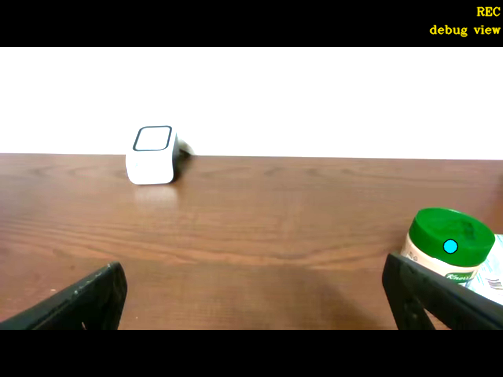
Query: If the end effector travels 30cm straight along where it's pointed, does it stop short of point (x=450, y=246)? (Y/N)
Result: N
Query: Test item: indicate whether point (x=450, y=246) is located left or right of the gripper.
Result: right
